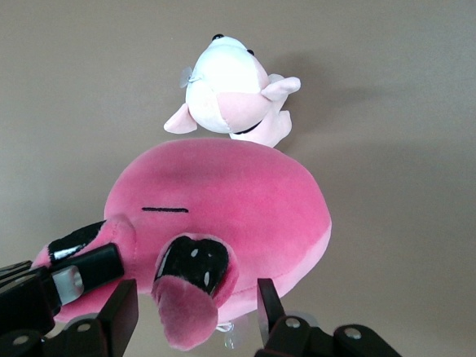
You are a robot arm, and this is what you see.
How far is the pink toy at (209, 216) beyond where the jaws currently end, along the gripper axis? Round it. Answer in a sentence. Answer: The remaining forward travel before the fingers are even with the pink toy at (209, 216) is 0.03 metres.
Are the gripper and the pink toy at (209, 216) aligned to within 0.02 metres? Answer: no
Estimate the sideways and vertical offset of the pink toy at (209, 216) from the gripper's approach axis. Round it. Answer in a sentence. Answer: In the end effector's frame, pointing the fingers straight at the pink toy at (209, 216) calls for a shift of 0.01 metres right and 0.03 metres up.
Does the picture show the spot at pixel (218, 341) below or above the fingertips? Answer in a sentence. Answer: The spot at pixel (218, 341) appears below the fingertips in the picture.
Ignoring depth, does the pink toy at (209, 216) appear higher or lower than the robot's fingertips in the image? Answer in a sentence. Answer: The pink toy at (209, 216) is higher in the image.
